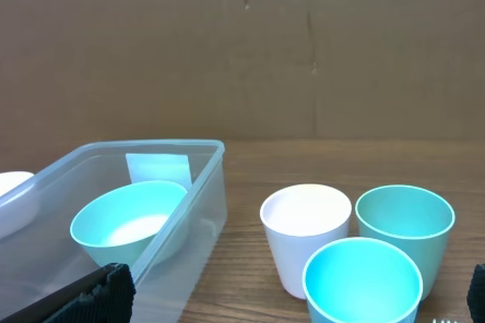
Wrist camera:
left or right from the gripper to the container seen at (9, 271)	left
the container along-axis distance ahead of gripper	17 centimeters
